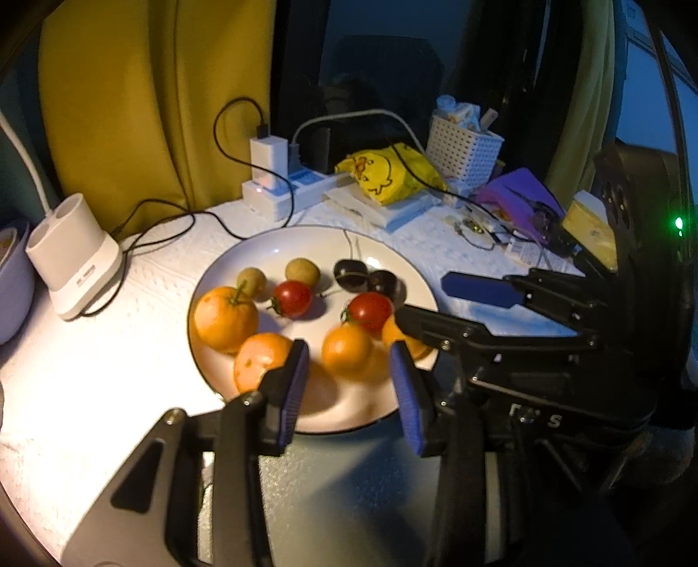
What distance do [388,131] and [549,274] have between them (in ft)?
1.01

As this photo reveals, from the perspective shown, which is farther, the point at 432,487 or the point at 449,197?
the point at 449,197

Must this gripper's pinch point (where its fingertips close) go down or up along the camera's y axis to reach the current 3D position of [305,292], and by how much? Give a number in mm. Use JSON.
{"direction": "up", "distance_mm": 27}

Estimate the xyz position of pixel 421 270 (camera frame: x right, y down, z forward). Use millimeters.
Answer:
(74, -11, 258)

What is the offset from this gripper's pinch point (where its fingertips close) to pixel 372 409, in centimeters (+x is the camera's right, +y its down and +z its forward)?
(1.6, 4.0, 1.4)

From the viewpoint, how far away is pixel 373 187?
0.966 ft

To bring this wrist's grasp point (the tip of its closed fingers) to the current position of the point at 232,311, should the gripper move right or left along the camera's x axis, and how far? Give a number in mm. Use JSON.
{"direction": "left", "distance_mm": 68}

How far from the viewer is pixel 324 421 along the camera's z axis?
0.14 m

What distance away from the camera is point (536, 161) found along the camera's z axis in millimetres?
689

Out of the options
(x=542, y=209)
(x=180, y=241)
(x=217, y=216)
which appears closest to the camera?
(x=180, y=241)

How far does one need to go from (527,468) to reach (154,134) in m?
0.34

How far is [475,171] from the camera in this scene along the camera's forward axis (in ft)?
1.21

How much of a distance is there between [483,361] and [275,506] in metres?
0.13

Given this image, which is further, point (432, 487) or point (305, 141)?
point (305, 141)

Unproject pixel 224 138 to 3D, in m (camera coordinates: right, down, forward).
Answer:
(-0.135, -0.159, 0.244)

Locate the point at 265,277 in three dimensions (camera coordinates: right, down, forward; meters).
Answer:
(-0.063, -0.003, 0.201)

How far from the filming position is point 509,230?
0.31 metres

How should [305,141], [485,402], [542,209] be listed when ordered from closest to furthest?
[485,402]
[305,141]
[542,209]

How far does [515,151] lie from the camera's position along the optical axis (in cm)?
74.8

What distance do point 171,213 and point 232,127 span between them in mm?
132

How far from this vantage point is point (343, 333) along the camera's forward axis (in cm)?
14.5

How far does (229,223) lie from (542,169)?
37.65 inches

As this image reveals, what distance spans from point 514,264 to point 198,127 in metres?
0.40

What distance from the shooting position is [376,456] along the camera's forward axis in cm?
13.3

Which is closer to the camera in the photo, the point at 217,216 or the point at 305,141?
the point at 217,216

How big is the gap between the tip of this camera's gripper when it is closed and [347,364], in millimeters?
17

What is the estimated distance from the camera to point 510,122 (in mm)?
701
